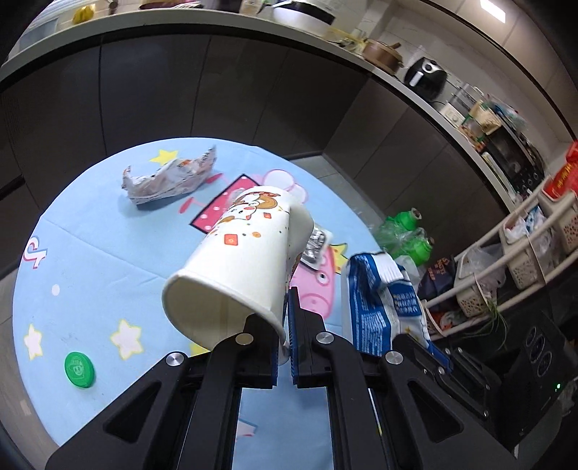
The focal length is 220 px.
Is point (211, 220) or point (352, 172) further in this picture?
point (352, 172)

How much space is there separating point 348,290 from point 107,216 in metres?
0.287

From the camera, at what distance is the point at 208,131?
0.775 meters

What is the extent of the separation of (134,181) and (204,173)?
99 mm

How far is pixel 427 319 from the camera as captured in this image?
847 mm

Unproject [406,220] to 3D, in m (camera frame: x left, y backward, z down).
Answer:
(-0.604, -0.970, -0.112)

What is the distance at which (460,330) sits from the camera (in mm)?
720

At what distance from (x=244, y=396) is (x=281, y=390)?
0.128 ft

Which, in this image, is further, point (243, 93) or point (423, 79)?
point (423, 79)

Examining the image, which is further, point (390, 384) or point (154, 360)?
point (154, 360)

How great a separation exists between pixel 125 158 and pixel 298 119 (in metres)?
1.008

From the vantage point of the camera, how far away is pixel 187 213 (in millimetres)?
262

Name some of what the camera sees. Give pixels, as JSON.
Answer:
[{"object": "paper cup", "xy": [240, 273]}, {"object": "green cap", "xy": [79, 370]}, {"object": "round worktop", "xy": [90, 260]}]

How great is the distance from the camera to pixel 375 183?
4.396 feet

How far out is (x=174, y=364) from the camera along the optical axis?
0.061 metres

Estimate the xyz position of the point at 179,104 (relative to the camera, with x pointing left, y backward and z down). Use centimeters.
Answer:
(35.2, -58.3, -46.9)

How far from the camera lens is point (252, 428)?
159 millimetres

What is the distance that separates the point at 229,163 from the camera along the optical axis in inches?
13.23
